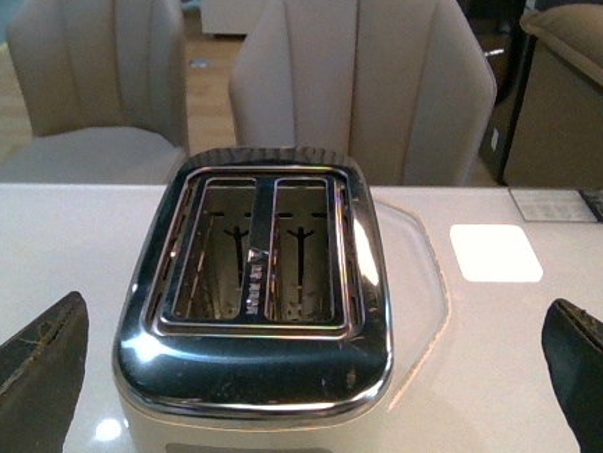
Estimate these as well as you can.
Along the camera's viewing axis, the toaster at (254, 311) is 0.312 metres out.
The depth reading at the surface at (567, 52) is 1.538 metres.
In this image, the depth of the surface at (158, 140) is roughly 1.424 metres.
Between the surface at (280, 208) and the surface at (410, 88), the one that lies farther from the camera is the surface at (410, 88).
